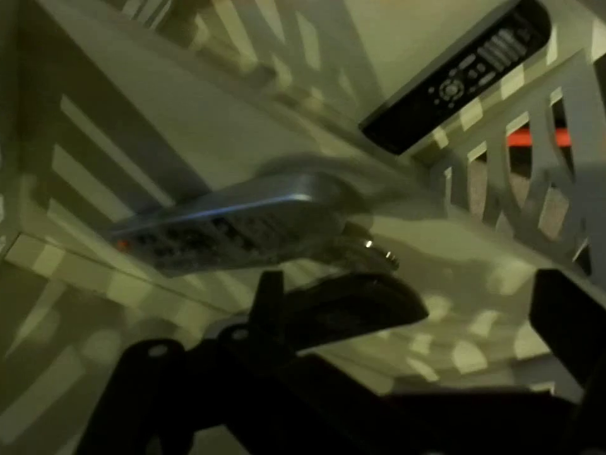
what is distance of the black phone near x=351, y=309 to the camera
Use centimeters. 29.7 cm
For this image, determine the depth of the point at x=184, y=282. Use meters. 0.362 m
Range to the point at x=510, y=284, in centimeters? 26.8 cm
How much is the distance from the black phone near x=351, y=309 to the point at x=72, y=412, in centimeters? 20.2 cm
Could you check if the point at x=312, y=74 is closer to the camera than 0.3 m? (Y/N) N
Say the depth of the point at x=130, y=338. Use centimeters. 35.8 cm
